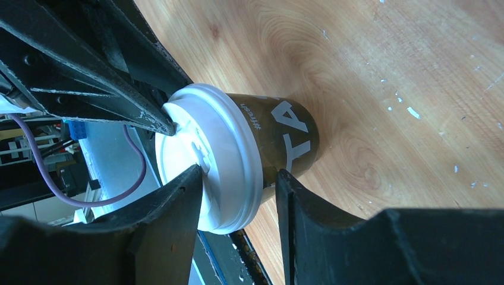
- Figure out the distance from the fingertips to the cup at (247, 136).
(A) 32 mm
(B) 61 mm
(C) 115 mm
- (A) 32 mm
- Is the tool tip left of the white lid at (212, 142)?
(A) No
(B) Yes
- (A) No
